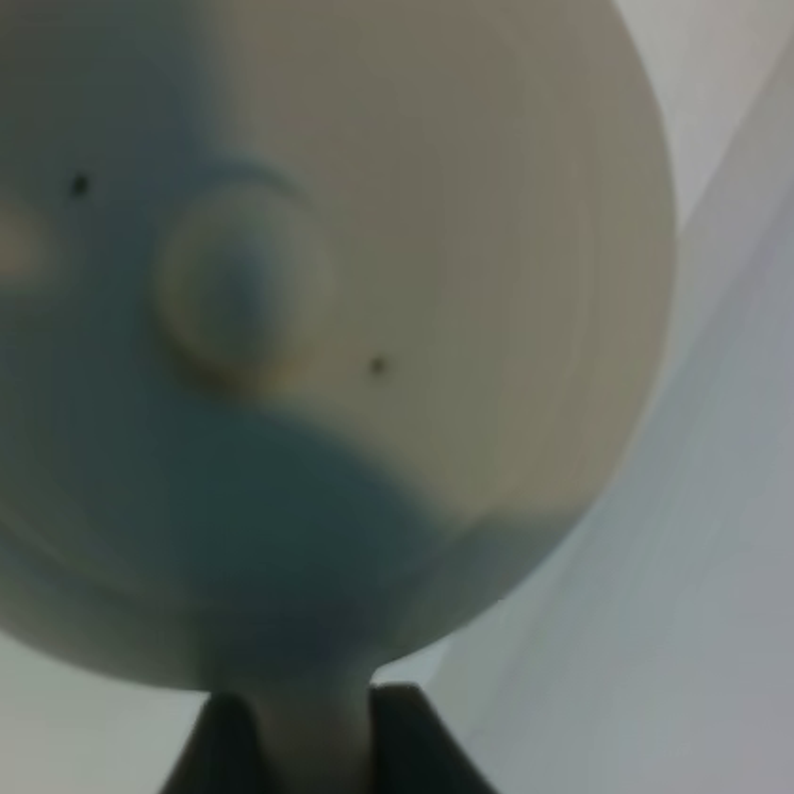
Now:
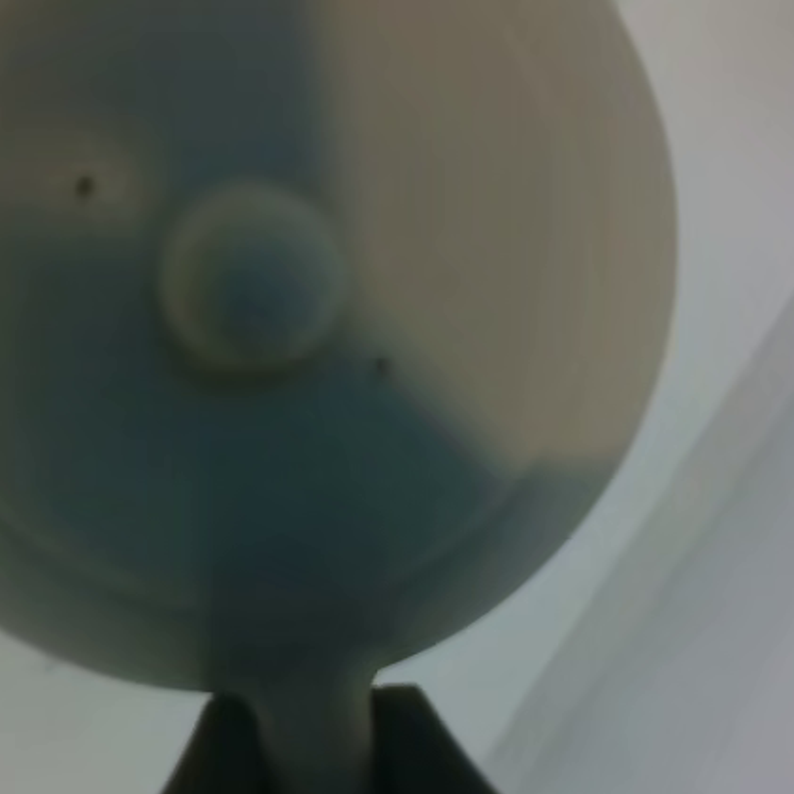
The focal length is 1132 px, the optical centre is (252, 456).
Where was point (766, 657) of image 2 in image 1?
[608, 755]
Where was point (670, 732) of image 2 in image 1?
out of view
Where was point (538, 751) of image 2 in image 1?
out of view
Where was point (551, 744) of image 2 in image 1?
out of view
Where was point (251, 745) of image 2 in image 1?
on the gripper
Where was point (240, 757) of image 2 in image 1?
on the gripper
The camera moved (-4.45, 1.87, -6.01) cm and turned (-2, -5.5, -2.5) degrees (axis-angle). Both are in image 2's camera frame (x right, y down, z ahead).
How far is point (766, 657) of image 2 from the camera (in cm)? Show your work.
In image 1: (608, 755)
Lens distortion: small
Corrected for the turn = (608, 755) rotated by (2, 5.5, 2.5) degrees = (715, 741)
Shift in y = 741 - 657 = 84 px
Pixels from centre = 741 - 456 = 285 px
Depth = (focal length × move down - pixels from centre × move ahead) / shift = (1132 × 1.87 - 285 × (-6.01)) / 84 = (2116.84 - (-1712.85)) / 84 = 3829.69 / 84 = 45.6 cm
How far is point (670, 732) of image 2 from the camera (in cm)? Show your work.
In image 1: out of view, so can't triangulate
Depth by eye ≈ 48.3 cm
